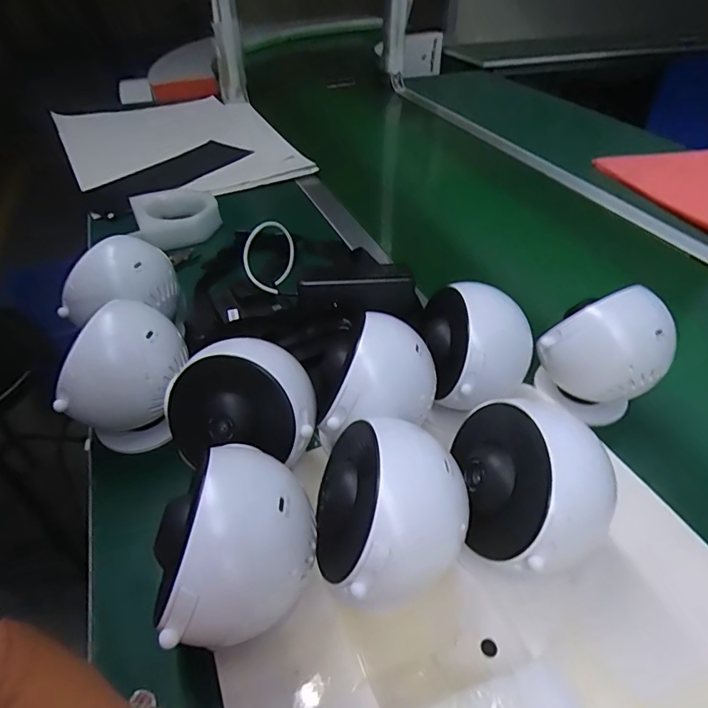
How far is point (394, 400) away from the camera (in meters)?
0.345

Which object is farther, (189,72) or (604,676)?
(189,72)

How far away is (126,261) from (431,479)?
0.343m

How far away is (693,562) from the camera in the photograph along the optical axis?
13.24 inches

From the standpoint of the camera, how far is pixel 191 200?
2.353 feet

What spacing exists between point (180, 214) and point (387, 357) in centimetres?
50.6

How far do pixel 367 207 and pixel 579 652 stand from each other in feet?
5.070

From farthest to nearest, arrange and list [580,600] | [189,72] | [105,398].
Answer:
[189,72] → [105,398] → [580,600]

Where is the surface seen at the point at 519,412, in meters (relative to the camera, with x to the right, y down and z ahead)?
(0.104, 0.037, 0.296)

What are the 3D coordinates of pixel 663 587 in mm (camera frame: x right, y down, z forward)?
(213, 160, 324)

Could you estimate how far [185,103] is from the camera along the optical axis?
124.0 cm

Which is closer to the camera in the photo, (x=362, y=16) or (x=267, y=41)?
(x=267, y=41)

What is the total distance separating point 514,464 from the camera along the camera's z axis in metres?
0.287

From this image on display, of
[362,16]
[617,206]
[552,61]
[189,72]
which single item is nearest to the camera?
[617,206]

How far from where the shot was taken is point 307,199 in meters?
0.858

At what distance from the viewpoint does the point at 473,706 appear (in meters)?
0.251

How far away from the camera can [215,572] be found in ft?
0.816

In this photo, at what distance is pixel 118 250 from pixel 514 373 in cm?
37.5

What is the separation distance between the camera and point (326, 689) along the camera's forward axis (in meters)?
0.289

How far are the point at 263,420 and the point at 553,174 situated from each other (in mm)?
825

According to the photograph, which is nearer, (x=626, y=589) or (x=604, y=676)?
(x=604, y=676)

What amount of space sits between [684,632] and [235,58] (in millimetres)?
1354

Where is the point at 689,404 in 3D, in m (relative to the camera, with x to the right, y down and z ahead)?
(0.784, 0.118, 1.104)
